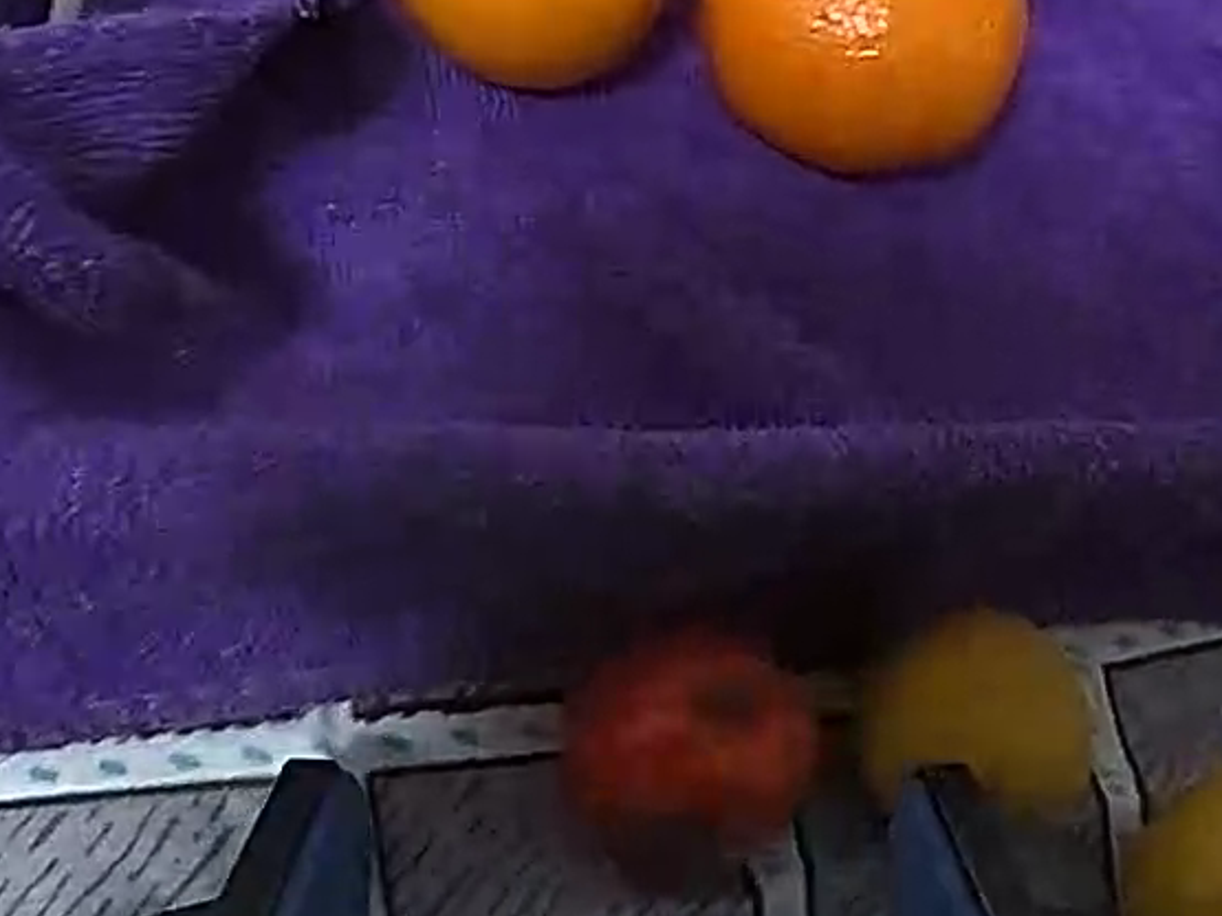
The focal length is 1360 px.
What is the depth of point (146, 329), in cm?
11.5
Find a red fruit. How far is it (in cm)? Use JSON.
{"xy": [694, 747], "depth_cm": 11.6}
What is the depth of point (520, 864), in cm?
12.4
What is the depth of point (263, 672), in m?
0.116
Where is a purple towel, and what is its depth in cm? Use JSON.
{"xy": [157, 360], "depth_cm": 11.6}
